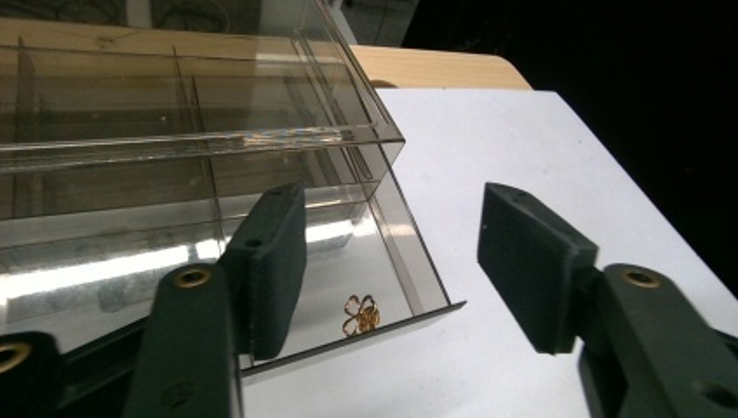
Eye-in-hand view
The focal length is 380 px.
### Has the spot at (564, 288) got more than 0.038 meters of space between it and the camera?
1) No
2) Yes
2

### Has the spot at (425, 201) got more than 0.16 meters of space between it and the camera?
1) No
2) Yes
2

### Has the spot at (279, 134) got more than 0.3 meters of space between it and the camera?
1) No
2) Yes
1

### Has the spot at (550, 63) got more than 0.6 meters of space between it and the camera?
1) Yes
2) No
1

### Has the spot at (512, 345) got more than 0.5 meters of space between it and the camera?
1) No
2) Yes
1

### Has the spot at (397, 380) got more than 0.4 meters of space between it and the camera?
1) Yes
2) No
2

